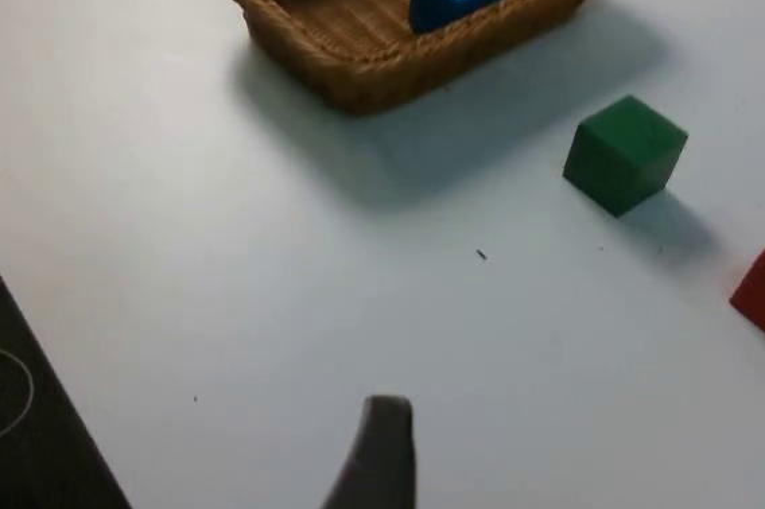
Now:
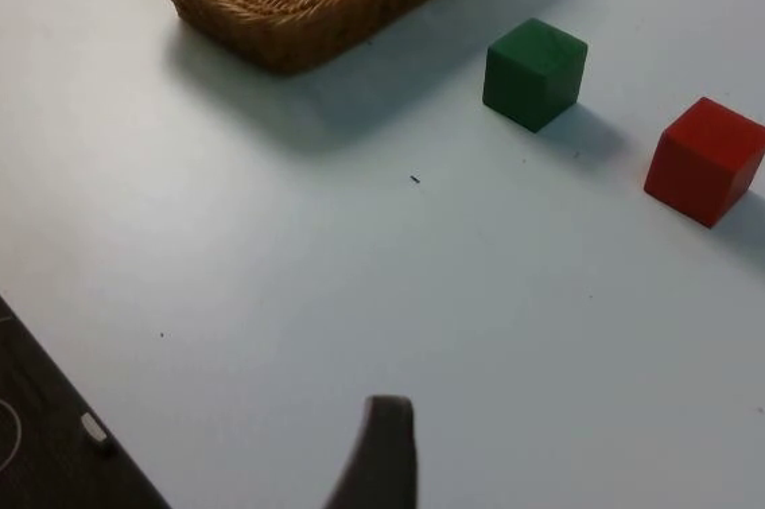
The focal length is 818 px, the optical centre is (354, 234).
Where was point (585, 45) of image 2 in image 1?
[685, 135]
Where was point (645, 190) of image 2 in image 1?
[732, 303]
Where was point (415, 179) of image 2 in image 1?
[481, 254]
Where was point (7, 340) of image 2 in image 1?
hidden
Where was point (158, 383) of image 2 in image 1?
[189, 458]
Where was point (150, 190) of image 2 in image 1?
[201, 231]
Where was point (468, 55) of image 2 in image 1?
[554, 118]
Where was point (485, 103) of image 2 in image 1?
[565, 175]
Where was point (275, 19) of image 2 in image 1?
[354, 66]
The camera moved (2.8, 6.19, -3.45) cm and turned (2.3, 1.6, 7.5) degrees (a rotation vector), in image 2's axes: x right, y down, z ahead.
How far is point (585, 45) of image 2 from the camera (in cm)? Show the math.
In image 1: (685, 135)
Lens distortion: small
Without the rotation = (685, 135) rotated by (-2.3, -1.6, -7.5) degrees = (644, 129)
Shift in y = 129 - 45 = 84 px
Pixels from centre = 129 - 234 = -105 px
Depth = (focal length · move down - pixels from centre · move ahead) / shift = (818 · 6.19 - (-105) · (-3.45)) / 84 = (5063.42 - 362.25) / 84 = 4701.17 / 84 = 56.0 cm
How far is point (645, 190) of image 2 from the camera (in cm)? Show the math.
In image 1: (732, 303)
Lens distortion: small
Without the rotation = (732, 303) rotated by (-2.3, -1.6, -7.5) degrees = (714, 287)
Shift in y = 287 - 190 = 97 px
Pixels from centre = 287 - 234 = 53 px
Depth = (focal length · move down - pixels from centre · move ahead) / shift = (818 · 6.19 - 53 · (-3.45)) / 97 = (5063.42 - (-182.85)) / 97 = 5246.27 / 97 = 54.1 cm
